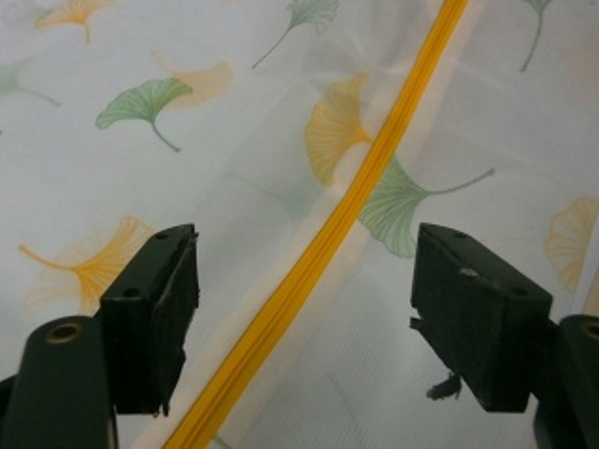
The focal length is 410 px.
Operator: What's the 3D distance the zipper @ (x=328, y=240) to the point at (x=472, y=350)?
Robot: approx. 105 millimetres
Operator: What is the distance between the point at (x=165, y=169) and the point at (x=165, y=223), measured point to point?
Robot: approx. 32 millimetres
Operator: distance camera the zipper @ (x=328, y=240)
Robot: approx. 179 millimetres
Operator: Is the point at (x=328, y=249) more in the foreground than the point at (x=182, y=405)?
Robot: no
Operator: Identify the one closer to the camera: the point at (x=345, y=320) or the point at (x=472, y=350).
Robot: the point at (x=472, y=350)
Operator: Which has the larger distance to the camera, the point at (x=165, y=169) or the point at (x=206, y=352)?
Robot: the point at (x=165, y=169)
